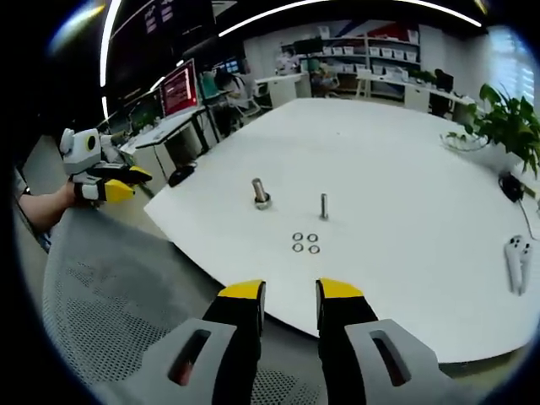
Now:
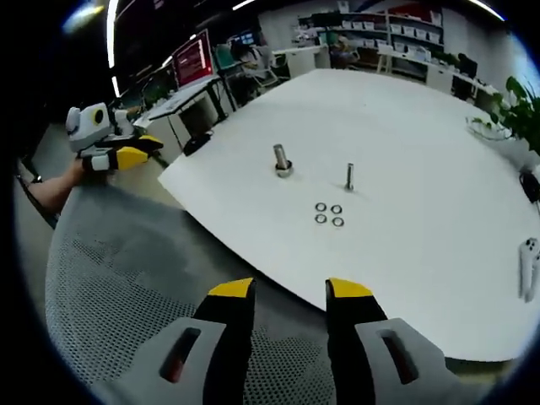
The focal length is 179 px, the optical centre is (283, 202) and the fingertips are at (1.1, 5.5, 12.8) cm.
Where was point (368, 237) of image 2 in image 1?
[344, 261]
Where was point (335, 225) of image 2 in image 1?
[312, 252]
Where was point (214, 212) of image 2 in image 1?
[198, 243]
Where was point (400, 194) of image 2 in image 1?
[375, 218]
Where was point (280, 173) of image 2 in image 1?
[259, 206]
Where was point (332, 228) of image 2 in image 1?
[309, 255]
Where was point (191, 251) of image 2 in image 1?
[178, 281]
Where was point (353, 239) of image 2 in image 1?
[332, 263]
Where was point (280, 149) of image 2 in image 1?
[258, 183]
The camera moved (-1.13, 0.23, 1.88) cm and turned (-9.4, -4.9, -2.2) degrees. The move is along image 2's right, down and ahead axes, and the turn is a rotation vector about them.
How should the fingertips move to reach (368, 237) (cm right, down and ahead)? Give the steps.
In image 1: (344, 261)
Lens distortion: too large to triangulate
Depth by eye ≈ 24.5 cm
Right of the camera ≈ 12.8 cm
Down from the camera ≈ 5.3 cm
From the fingertips = (right, down, depth) - fingertips = (12.8, 5.3, 24.5) - (1.1, 5.5, 12.8) = (11.7, -0.2, 11.7) cm
Would the fingertips close on that exact spot? no
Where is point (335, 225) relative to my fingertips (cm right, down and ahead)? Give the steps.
In image 1: (312, 252)
Lens distortion: small
Without the rotation = (312, 252) rotated by (9.4, 4.9, 2.2) degrees = (325, 223)
Shift in x = 325 - 335 = -10 px
Pixels from centre = 325 - 283 = 42 px
Depth = (focal length · move right - pixels from centre · move ahead) / shift = (179 · (-1.13) - 42 · 1.88) / (-10) = (-202.27 - 78.96) / (-10) = -281.23 / (-10) = 28.1 cm
Right of the camera ≈ 8.5 cm
Down from the camera ≈ 3.7 cm
From the fingertips = (right, down, depth) - fingertips = (8.5, 3.7, 28.1) - (1.1, 5.5, 12.8) = (7.4, -1.8, 15.3) cm
Would the fingertips close on that exact spot? no
